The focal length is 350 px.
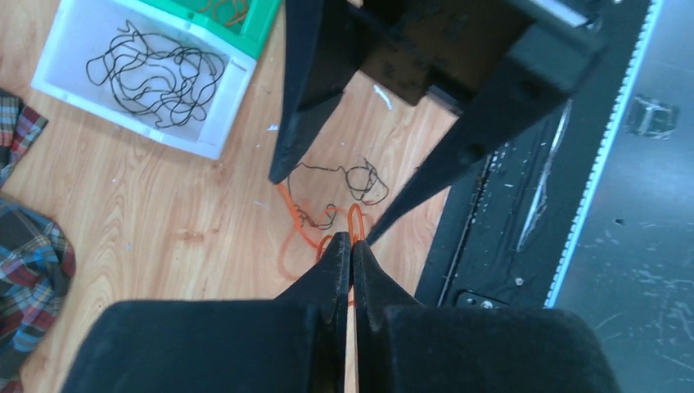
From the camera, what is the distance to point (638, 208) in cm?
42.3

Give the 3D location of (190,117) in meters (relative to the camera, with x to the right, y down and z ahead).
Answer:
(-0.194, -0.098, 0.418)

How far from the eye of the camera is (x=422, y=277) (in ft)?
1.449

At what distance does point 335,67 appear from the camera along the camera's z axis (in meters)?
0.159

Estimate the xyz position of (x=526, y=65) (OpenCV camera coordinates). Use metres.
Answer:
(0.047, -0.036, 0.094)

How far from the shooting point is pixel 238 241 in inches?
17.10

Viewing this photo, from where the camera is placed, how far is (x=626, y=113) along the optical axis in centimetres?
41.7

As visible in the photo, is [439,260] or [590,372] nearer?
[590,372]

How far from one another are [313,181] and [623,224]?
0.380 meters

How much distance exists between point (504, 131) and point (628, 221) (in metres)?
0.423

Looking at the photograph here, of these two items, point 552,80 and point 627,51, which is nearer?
point 552,80

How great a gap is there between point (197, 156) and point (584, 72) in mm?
419

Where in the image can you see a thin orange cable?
(299, 227)

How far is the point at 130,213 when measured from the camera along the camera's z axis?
17.05 inches

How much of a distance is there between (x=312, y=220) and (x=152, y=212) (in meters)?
0.198

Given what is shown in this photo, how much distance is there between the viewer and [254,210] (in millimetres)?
432

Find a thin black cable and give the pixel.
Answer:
[352, 176]

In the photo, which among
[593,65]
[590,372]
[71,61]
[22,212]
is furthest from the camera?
[22,212]

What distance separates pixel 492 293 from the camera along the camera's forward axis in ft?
1.418
